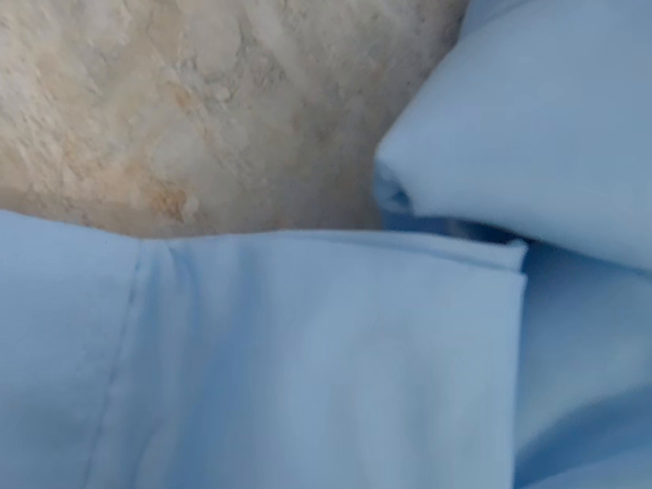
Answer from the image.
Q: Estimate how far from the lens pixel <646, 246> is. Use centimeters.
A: 10.8 centimeters
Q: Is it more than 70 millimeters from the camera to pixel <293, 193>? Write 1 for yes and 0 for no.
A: 1
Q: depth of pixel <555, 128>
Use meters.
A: 0.103 meters
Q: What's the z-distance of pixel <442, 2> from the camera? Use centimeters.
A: 14.9 centimeters
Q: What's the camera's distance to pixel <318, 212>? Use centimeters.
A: 12.8 centimeters
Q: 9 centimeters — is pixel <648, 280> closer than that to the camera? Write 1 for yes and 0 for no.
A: 0
